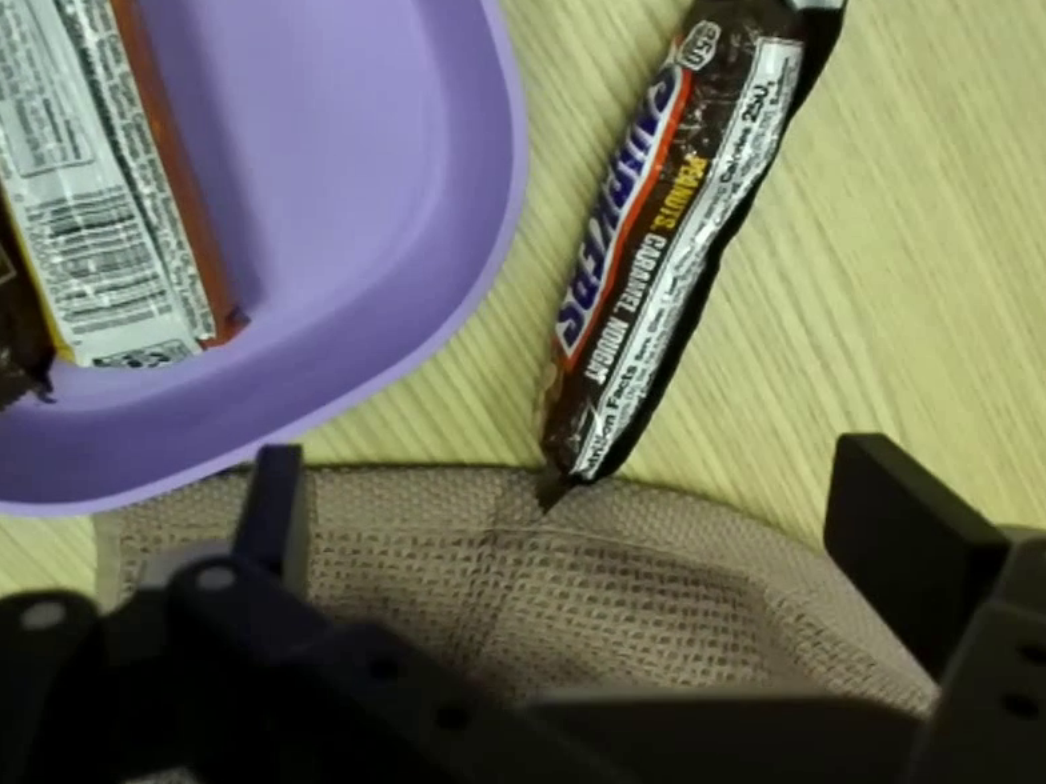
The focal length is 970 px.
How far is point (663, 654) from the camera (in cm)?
28.4
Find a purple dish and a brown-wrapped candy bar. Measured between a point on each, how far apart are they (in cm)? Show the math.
Purple dish: pixel (319, 0), depth ≈ 22.9 cm
Brown-wrapped candy bar: pixel (758, 34), depth ≈ 21.3 cm
Difference in the image plane ≈ 9.8 cm
Depth difference = 22.9 - 21.3 = 1.6 cm
Straight-line distance = √(difference in the image plane² + depth difference²) = √(9.8² + 1.6²) = 9.9 cm
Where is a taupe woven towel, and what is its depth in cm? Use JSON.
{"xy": [639, 590], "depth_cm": 28.2}
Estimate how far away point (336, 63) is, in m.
0.235
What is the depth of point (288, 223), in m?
0.248
